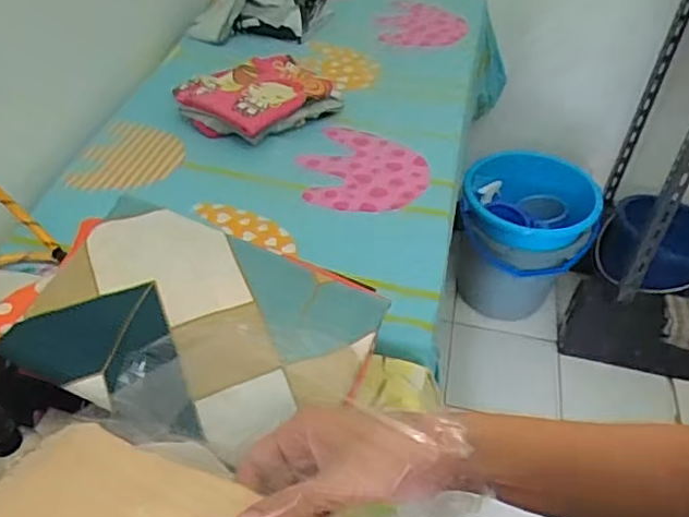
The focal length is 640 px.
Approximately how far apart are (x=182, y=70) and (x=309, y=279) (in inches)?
27.25

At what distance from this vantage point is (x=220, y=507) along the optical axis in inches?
13.55

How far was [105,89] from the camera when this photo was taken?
1.111 metres

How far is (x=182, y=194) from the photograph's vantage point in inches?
36.56

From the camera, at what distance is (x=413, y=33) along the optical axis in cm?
143.2

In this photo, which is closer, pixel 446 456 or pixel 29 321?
pixel 446 456

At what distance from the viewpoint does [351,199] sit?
99.3 cm

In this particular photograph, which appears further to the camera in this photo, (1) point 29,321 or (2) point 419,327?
(2) point 419,327

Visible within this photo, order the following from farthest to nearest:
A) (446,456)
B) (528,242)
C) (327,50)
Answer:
1. (528,242)
2. (327,50)
3. (446,456)

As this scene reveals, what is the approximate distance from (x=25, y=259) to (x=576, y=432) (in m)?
0.720

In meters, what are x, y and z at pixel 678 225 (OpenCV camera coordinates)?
(0.803, -0.078, 1.588)

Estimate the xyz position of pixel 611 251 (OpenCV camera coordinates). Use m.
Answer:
(0.678, -0.016, 1.670)

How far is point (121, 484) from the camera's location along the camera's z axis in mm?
347

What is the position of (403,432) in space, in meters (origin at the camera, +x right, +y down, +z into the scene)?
(0.033, 0.097, 0.354)

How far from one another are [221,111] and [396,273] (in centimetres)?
39.3

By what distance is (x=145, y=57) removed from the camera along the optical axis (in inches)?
44.73

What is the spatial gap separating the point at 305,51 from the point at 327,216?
48.5 centimetres

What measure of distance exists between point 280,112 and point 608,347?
1.181m

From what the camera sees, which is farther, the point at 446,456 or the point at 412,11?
the point at 412,11

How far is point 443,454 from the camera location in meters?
0.350

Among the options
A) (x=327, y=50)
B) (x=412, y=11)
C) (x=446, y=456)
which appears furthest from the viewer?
(x=412, y=11)

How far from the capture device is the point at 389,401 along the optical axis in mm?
697

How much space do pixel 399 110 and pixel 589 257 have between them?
0.633 m
